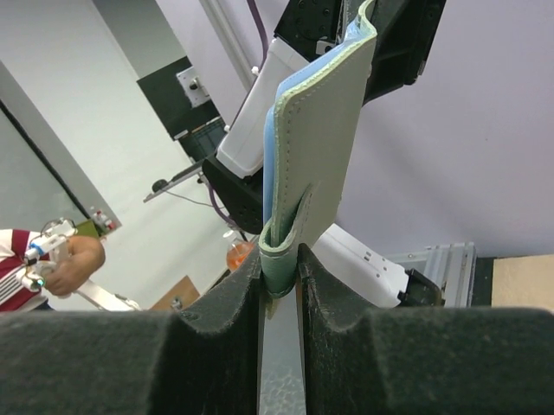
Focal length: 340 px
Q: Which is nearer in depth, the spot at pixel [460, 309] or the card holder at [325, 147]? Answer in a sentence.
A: The spot at pixel [460, 309] is nearer.
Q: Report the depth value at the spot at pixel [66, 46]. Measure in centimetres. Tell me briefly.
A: Around 245 centimetres.
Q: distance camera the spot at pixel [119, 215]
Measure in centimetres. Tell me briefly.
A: Estimated at 254 centimetres.
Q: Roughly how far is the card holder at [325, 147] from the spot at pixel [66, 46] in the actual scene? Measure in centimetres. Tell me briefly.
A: Roughly 305 centimetres.
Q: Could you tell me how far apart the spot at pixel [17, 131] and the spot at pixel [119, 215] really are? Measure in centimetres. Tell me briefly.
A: Approximately 88 centimetres.
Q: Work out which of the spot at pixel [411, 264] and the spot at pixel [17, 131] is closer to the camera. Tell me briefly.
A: the spot at pixel [411, 264]
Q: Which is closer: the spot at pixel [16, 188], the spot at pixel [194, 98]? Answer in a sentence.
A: Pretty sure it's the spot at pixel [194, 98].
